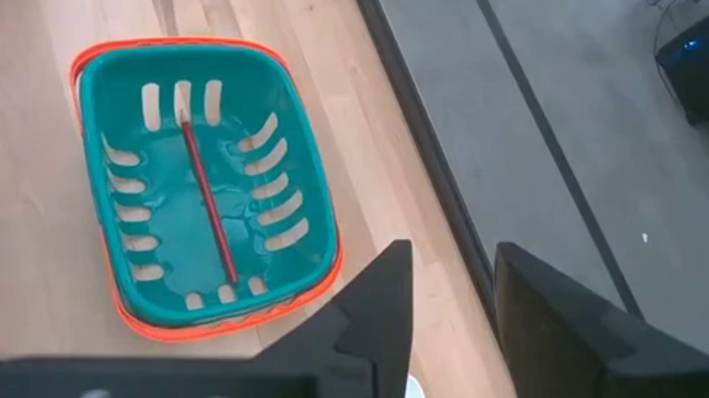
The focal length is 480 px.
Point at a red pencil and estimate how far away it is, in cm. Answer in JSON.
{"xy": [187, 124], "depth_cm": 45.3}
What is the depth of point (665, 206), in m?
2.25
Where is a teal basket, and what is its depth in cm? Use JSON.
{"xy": [219, 85], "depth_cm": 43.9}
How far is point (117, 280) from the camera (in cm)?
30.6
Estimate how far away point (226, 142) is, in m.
0.47
